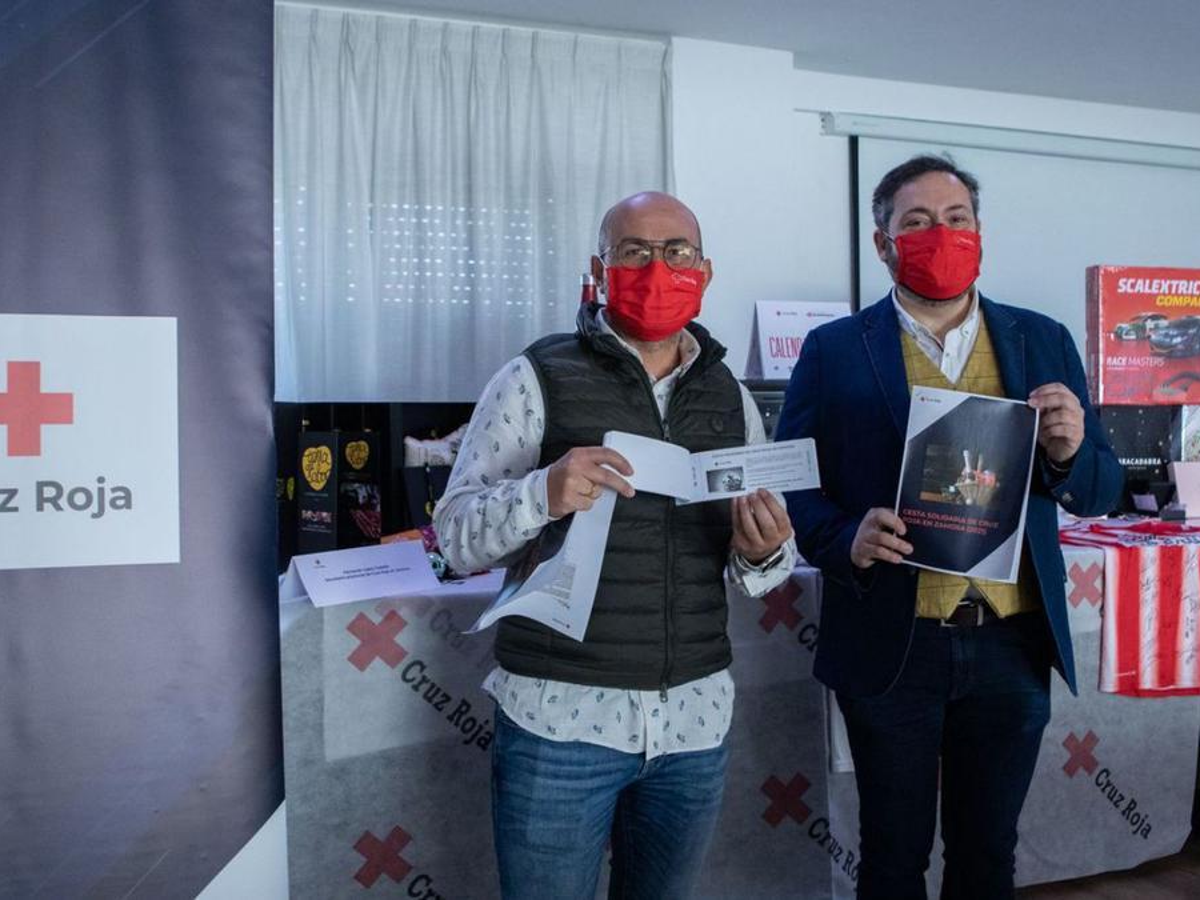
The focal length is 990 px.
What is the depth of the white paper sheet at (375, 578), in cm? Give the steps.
Edges: (300, 583), (432, 565)
Real span ≈ 27.8 cm
Span in the image = √((432 - 300)² + (583 - 565)²) = 133 px
Depth = focal length · real span / span in the image = 990 · 27.8 / 133 = 206.9 cm
